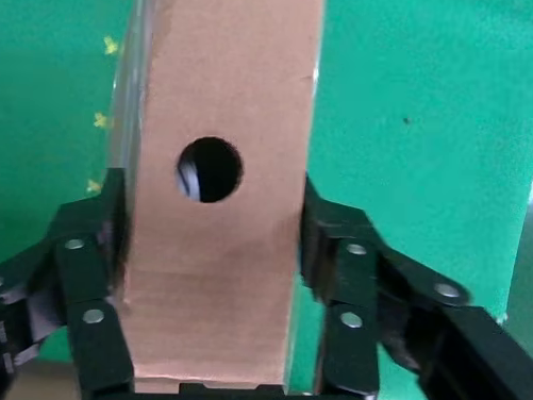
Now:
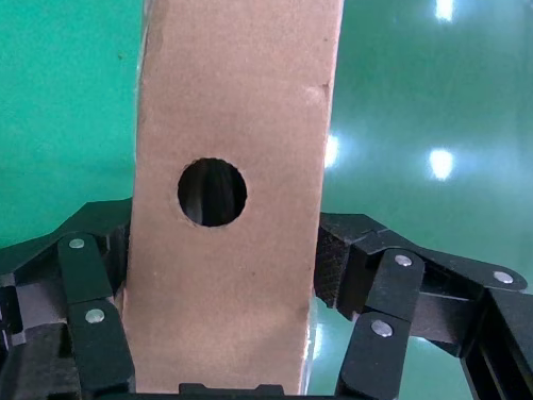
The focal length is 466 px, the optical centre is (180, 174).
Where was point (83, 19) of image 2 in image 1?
[353, 65]
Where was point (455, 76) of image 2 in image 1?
out of view
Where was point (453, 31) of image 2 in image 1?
out of view
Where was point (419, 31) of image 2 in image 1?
out of view
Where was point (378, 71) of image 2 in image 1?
out of view
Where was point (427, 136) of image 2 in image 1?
out of view
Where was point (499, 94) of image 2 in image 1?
out of view
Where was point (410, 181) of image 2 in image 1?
out of view
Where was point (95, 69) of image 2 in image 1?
[363, 136]
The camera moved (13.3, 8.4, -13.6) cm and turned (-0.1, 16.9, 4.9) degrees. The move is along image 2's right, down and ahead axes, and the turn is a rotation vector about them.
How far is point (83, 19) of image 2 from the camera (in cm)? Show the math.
Match in image 1: (353, 65)
Lens distortion: small
Corrected for the turn = (353, 65) rotated by (0.1, -16.9, -4.9) degrees = (199, 63)
Parallax in x = 199 - 83 = 116 px
Pixels from centre = 199 - 180 = 19 px
Depth = (focal length * move right - pixels from centre * move ahead) / parallax = (466 * 13.3 - 19 * (-13.6)) / 116 = (6197.8 - (-258.4)) / 116 = 6456.2 / 116 = 55.7 cm
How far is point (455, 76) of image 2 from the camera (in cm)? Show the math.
Match in image 1: out of view, so can't triangulate
Estimated depth ≈ 74.6 cm
